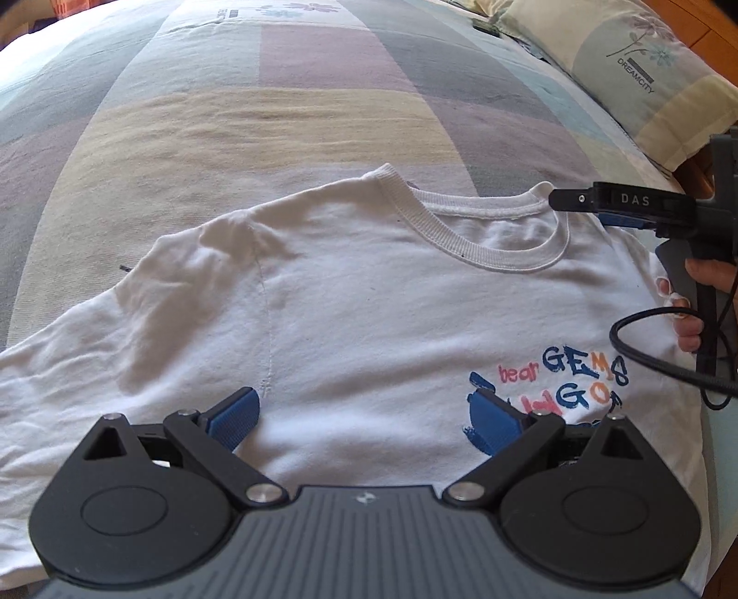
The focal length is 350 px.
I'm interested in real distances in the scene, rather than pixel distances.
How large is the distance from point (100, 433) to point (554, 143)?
18.78 inches

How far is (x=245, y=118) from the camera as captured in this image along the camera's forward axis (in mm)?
243

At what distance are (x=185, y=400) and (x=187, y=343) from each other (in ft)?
0.095

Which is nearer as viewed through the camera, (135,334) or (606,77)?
(135,334)

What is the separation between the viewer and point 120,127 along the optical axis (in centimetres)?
21.3

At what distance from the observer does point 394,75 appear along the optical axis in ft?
1.081

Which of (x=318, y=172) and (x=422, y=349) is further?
(x=318, y=172)

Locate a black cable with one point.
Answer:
(650, 365)

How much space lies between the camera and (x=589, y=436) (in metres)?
0.082

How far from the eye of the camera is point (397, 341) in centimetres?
18.2

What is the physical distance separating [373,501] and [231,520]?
0.027m

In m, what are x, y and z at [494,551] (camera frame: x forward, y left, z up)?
(0.044, -0.021, -0.039)

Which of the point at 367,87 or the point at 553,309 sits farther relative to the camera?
the point at 367,87

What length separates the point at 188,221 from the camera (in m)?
0.188

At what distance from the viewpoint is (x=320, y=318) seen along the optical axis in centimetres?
17.9

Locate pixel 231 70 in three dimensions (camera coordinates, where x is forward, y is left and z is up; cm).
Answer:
(27.7, 14.1, 25.4)

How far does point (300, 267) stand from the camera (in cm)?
19.0
